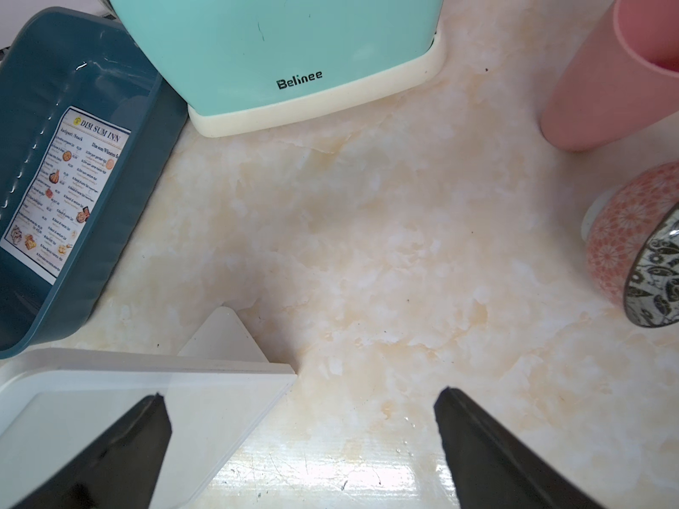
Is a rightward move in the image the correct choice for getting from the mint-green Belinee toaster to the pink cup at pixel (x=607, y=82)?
Yes.

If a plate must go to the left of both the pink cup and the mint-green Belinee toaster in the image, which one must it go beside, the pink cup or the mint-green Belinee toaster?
The mint-green Belinee toaster.

